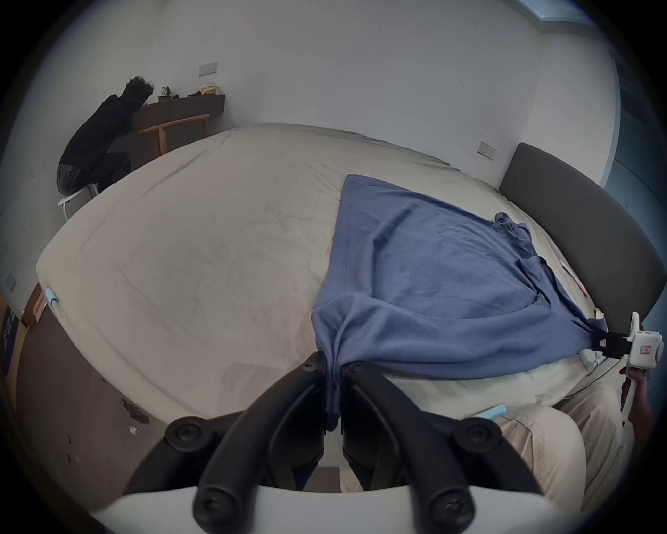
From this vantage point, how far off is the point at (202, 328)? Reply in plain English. The depth of the point at (202, 328) is 14.2 centimeters.
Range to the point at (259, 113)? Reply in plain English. In camera coordinates, the point at (259, 113) has a depth of 104.9 centimeters.
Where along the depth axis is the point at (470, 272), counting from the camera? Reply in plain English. The range from the camera to the point at (470, 272) is 24.7 centimeters.
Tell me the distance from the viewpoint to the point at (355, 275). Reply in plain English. The camera is separated from the point at (355, 275) by 20.5 centimeters.
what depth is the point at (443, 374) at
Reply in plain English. Relative to the camera, the point at (443, 374) sits at a depth of 14.4 centimeters.
